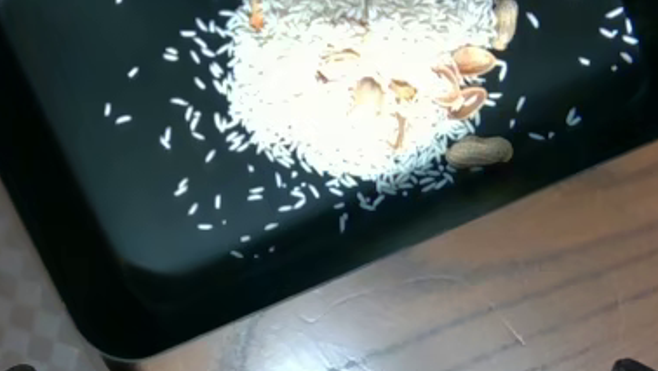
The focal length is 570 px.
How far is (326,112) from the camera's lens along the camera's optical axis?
25.0 centimetres

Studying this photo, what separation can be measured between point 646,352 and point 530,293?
0.203 feet

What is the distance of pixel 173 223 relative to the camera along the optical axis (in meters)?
0.260

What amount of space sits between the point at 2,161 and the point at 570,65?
0.241 m

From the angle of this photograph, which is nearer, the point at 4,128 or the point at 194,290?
the point at 4,128

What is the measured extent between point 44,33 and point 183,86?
6.8cm

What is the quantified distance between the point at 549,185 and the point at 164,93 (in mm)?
169

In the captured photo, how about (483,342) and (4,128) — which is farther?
(483,342)

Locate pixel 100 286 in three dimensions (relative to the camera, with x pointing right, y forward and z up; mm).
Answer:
(-102, 248, -45)

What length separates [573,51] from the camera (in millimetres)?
248

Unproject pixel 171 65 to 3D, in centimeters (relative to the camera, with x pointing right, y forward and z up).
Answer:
(-7.1, 25.3, 5.4)

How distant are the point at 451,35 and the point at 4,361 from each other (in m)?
0.263

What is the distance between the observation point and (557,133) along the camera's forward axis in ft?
0.822

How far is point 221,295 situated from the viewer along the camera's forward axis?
258 mm

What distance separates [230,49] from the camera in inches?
9.86

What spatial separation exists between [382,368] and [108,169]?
0.520 feet

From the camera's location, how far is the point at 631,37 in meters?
0.247

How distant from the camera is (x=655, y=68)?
9.69 inches

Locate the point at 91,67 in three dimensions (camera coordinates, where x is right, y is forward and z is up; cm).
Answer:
(-10.8, 25.4, 5.3)

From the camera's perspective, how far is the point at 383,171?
0.253 meters
